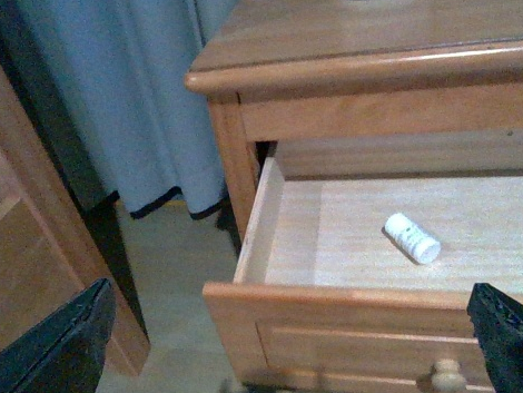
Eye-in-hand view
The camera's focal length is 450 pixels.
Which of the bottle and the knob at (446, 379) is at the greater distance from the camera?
the bottle
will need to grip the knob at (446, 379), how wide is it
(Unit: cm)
2.0 centimetres
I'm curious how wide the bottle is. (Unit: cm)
2.8 centimetres
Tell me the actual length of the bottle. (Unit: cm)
6.2 centimetres
